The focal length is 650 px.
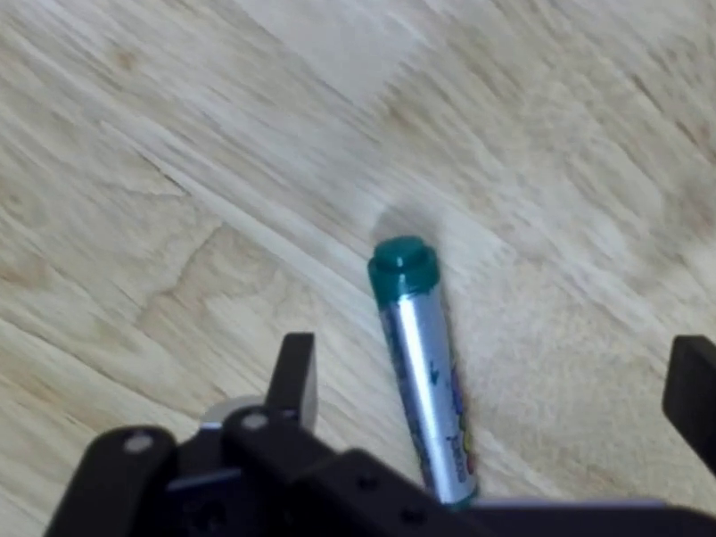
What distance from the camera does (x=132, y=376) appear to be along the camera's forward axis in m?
0.22

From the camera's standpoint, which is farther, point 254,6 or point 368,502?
point 254,6

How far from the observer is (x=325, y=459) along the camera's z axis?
0.10 meters

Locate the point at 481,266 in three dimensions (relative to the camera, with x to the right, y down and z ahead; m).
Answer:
(0.036, -0.001, 0.187)

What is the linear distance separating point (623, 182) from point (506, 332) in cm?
5.4

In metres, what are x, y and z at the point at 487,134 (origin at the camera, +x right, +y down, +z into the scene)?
(0.034, -0.035, 0.172)

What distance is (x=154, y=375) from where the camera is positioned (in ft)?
0.72

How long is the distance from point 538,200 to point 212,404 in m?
0.13

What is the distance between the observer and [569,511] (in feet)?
0.31

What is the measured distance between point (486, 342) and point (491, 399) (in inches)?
0.81

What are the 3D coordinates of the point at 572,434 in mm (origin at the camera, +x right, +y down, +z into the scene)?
(69, 53, 207)

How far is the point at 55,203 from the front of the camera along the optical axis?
199 mm

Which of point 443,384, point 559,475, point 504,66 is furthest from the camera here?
point 559,475

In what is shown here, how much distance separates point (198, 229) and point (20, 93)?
61 millimetres

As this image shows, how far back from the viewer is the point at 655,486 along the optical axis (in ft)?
0.69

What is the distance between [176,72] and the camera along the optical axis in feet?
0.58

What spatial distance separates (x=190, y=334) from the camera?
21.2 cm

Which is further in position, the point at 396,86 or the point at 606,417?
the point at 606,417

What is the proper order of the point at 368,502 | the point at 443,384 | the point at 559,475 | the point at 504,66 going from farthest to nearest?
the point at 559,475
the point at 443,384
the point at 504,66
the point at 368,502

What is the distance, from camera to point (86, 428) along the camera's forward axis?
0.23 meters

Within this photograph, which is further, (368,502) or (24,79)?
(24,79)

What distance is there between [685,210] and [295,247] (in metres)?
0.11

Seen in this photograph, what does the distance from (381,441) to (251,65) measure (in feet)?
0.41
